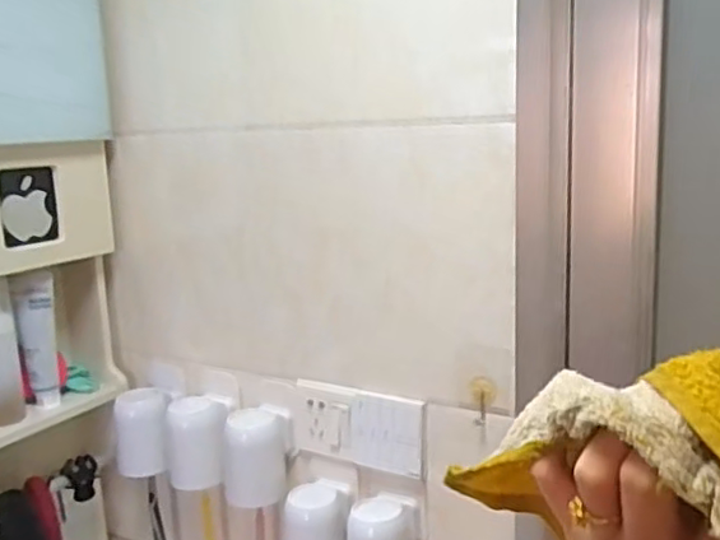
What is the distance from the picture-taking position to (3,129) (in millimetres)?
859

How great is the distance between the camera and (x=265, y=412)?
92.1 centimetres

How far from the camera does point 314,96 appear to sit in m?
0.83

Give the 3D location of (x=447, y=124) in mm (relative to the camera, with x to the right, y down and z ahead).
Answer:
(87, -145, 741)

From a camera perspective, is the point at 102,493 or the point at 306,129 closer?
the point at 306,129

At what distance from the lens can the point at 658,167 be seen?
0.66 meters

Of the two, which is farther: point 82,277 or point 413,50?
point 82,277

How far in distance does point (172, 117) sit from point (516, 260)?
0.48 m

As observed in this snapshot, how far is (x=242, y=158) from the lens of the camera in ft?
2.97

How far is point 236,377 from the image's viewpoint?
0.95 m

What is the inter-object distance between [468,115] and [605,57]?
0.444ft

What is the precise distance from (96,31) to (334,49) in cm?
34.2

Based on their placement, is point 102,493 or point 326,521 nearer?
point 326,521

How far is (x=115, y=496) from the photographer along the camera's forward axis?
3.629ft

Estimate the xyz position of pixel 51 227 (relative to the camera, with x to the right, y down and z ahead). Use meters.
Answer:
(-0.383, -0.053, 0.935)

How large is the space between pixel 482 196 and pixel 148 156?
0.47 meters

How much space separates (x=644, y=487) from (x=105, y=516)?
1.02 meters

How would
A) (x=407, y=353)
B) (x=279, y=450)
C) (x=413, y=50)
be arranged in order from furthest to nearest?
1. (x=279, y=450)
2. (x=407, y=353)
3. (x=413, y=50)

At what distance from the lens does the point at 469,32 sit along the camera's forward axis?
0.71 m

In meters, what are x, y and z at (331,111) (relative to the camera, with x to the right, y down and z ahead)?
(-0.031, -0.174, 0.822)

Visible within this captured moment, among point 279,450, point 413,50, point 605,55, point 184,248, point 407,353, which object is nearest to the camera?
point 605,55

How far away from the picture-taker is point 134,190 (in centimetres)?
99.6

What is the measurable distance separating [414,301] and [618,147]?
264 millimetres
